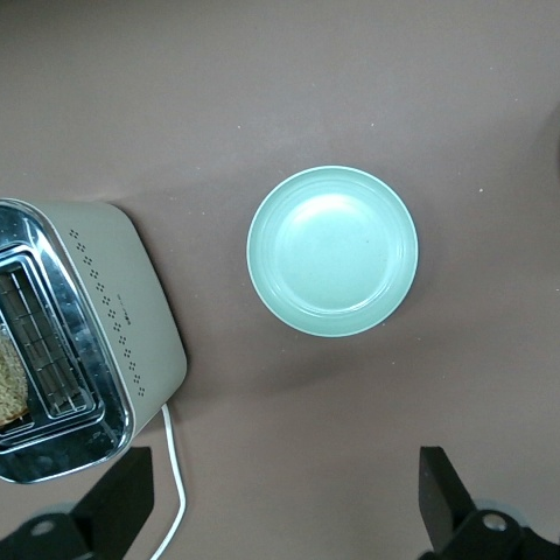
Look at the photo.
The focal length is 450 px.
Q1. how far r the fingers from the mint-green plate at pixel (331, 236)
I need it in centimetres.
A1. 39.6 cm

Q2. Sideways move to line up with the toaster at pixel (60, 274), please. I need it in centimetres.
A2. 20.5 cm to the left

Q3. How far in the gripper's pointing direction does the toaster lie beyond the fingertips (centimetres)?
A3. 21.7 cm

Q4. Teleop check: in the wrist view, should I jog up or down to line up with the toaster, and how far (centimetres)?
A4. 5.2 cm up

